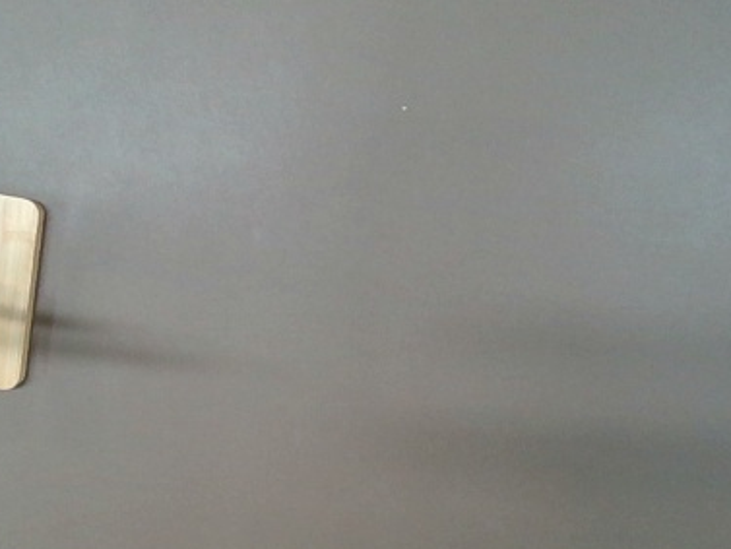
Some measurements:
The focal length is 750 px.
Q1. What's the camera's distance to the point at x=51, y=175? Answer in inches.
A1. Around 23.4 inches.

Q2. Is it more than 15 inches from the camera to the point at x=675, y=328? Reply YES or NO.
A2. YES

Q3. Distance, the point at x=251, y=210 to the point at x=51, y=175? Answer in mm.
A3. Roughly 166 millimetres.

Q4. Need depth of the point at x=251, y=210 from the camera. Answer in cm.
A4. 60.1 centimetres or so.

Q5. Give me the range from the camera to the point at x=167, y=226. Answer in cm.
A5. 59.9 centimetres, roughly.

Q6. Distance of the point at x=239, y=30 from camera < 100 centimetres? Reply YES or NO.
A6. YES

